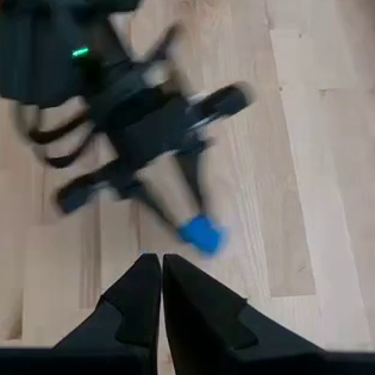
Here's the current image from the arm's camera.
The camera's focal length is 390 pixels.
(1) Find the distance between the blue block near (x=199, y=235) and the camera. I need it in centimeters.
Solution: Around 33.2 cm
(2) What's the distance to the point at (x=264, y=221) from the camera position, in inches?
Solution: Around 18.2 in
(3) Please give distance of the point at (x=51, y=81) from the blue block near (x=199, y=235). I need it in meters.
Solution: Around 0.175 m
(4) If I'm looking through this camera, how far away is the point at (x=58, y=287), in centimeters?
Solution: Around 42.8 cm
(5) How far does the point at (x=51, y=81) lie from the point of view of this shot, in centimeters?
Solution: Around 22.6 cm
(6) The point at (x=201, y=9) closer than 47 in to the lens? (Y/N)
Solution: Y
